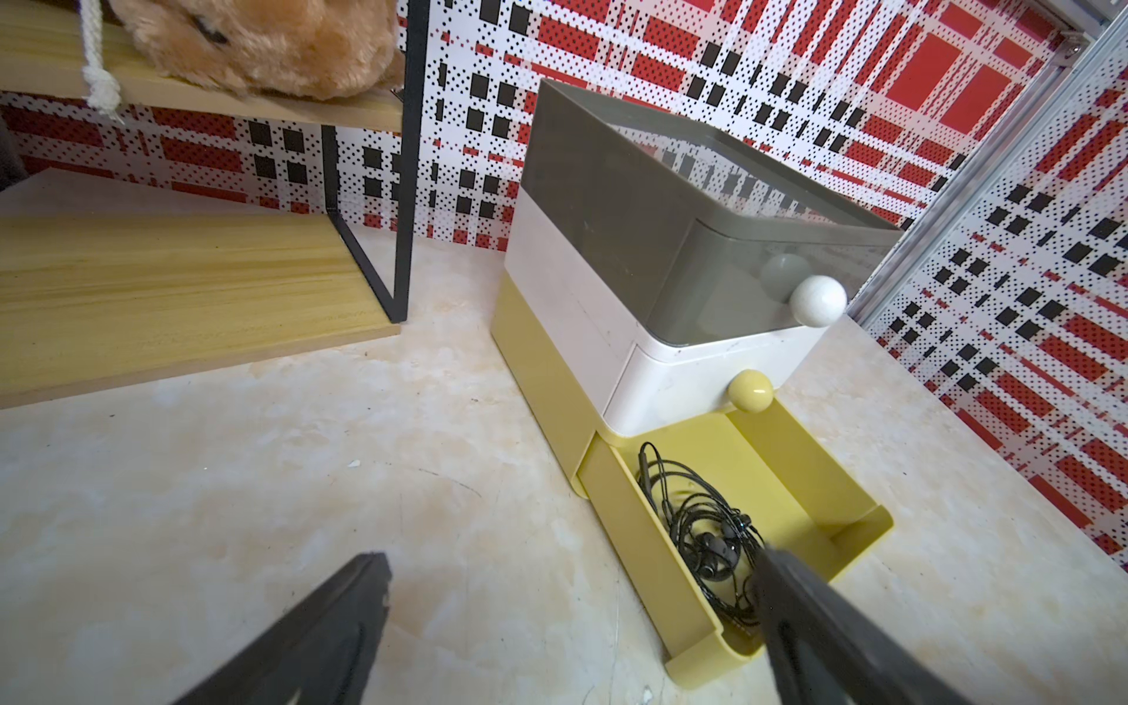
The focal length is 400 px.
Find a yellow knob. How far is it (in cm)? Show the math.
Pixel: (749, 388)
Edges: (736, 407), (767, 376)
Size in pixels = sqrt((767 - 736)^2 + (407 - 376)^2) = 44 px
Physical size: about 2.8 cm
Depth = focal length * physical size / size in pixels = 400 * 2.8 / 44 = 25.5 cm
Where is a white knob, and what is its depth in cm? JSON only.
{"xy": [816, 302], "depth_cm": 22.6}
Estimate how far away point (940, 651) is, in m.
0.298
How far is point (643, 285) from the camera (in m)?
0.213
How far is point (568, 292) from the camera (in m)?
0.275
